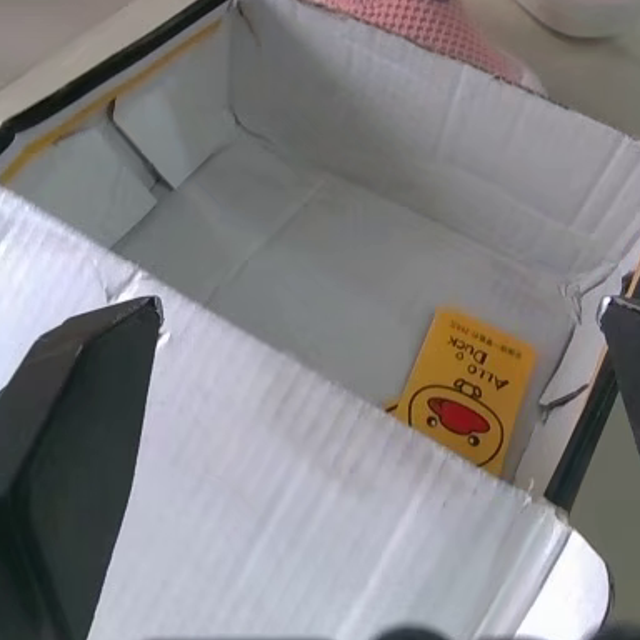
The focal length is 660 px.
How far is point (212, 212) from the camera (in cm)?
25.8
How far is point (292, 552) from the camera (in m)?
0.130
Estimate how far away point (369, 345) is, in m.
0.231
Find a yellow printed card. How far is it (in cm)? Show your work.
Position in the image: (470, 374)
Edges: (416, 366), (518, 410)
Size in the image = sqrt((518 - 416)^2 + (410 - 366)^2) = 111 px
Physical size: about 3.6 cm
Depth = focal length * physical size / size in the image = 660 * 3.6 / 111 = 21.4 cm
